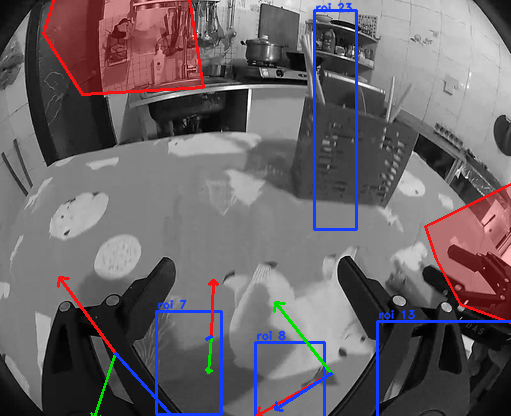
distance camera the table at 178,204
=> 9.1 inches
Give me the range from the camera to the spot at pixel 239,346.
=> 5.0 inches
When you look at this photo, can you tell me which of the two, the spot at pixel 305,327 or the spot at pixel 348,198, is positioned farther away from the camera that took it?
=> the spot at pixel 348,198
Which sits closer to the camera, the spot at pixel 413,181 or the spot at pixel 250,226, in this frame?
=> the spot at pixel 250,226
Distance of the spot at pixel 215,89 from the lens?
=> 32.1 inches
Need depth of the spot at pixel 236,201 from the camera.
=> 9.6 inches
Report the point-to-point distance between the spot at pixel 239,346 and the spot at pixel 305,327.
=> 2.2 inches
